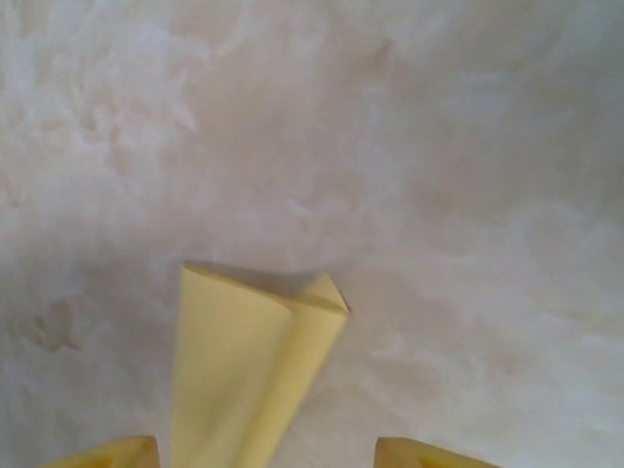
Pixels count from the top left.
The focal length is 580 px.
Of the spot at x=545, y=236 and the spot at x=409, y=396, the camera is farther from the spot at x=409, y=396.
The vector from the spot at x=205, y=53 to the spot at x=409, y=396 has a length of 14.4 cm.
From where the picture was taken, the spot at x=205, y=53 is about 22.0 cm away.
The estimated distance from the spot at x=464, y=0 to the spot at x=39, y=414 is 29.6 cm.
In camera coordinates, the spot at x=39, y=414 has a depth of 31.1 cm.
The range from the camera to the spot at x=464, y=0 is 16.1 cm.
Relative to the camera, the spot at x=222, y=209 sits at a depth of 21.8 cm.
